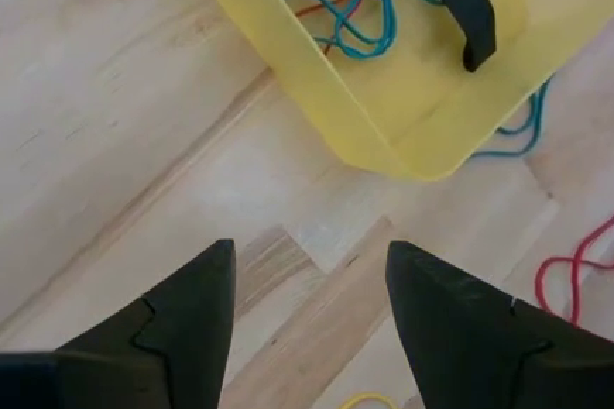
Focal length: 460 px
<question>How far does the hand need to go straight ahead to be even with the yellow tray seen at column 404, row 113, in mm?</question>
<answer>Approx. 163 millimeters.</answer>
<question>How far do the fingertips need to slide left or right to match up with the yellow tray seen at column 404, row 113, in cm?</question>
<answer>Best guess: 6.5 centimeters to the right.</answer>
